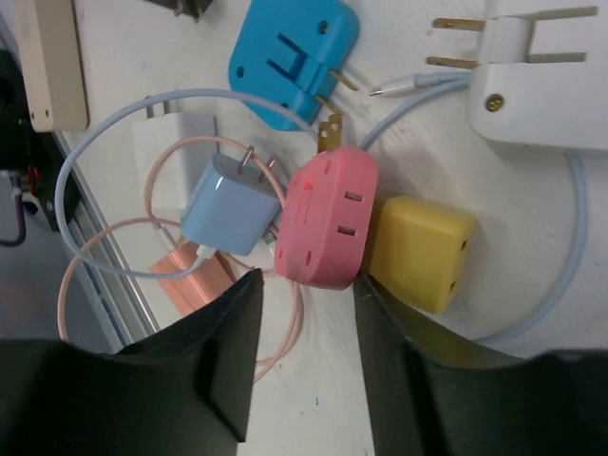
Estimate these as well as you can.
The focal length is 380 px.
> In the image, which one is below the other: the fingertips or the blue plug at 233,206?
The fingertips appear below the blue plug at 233,206 in the image.
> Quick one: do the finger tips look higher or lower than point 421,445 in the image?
The finger tips are higher in the image.
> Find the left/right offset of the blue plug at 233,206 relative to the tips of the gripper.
Just about 3.8 centimetres to the left.
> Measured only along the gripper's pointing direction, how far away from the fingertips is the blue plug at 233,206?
4.8 centimetres along the approach axis.
